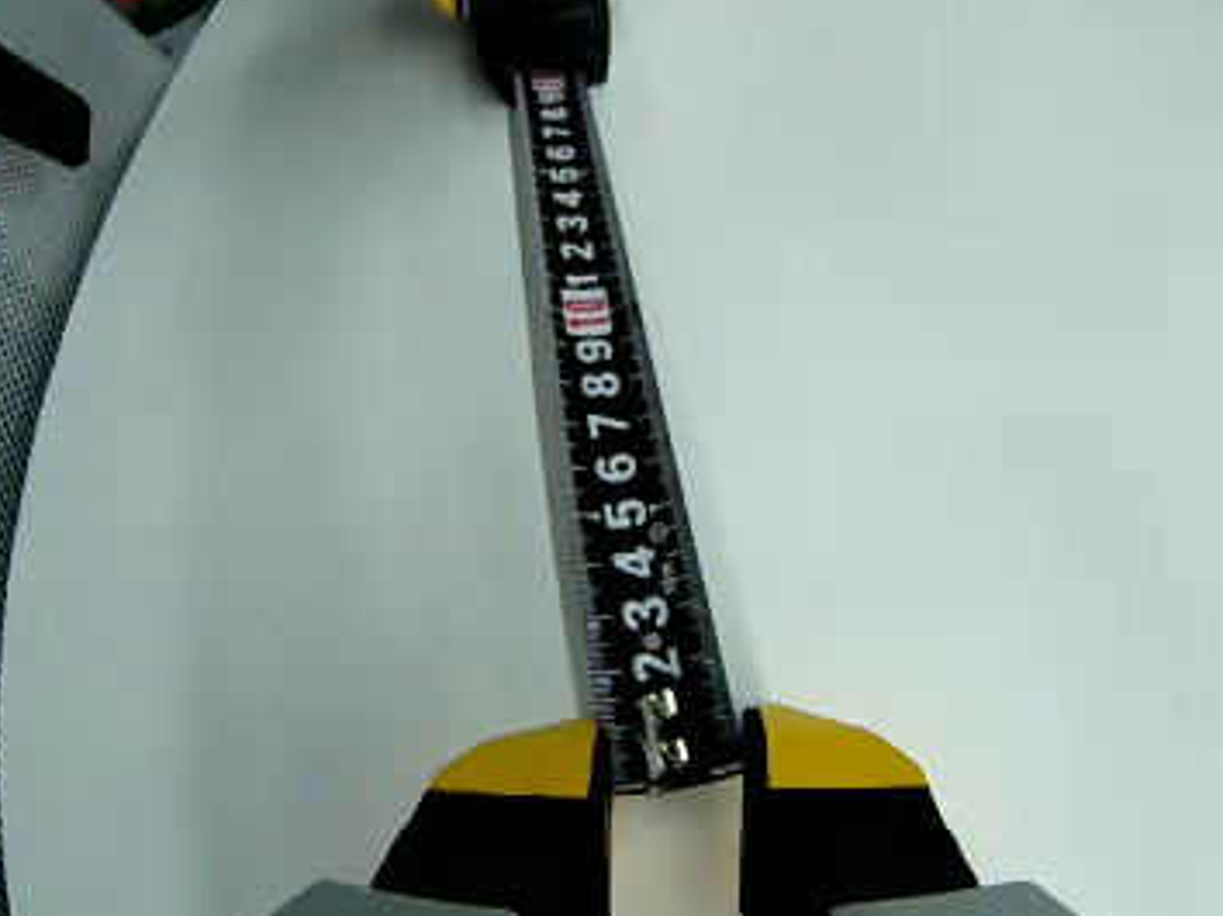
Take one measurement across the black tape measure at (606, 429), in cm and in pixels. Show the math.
True span ~ 2.5 cm
Edge pixels: (547, 444), (661, 417)
Apparent span = sqrt((661 - 547)**2 + (444 - 417)**2) = 117 px
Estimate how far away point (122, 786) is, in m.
0.112
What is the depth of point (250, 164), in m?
0.231
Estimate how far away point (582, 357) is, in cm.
16.5
